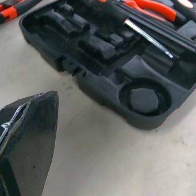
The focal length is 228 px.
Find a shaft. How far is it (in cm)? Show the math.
Pixel: (149, 39)
Opposite edges: (125, 20), (172, 55)
Size in pixels = √((172 − 125)² + (55 − 20)²) = 59 px
Real size ≈ 8.7 cm
Depth = focal length × real size / size in pixels = 228 × 8.7 / 59 = 33.6 cm
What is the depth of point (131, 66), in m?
0.281
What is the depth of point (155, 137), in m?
0.250
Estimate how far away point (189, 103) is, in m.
0.282
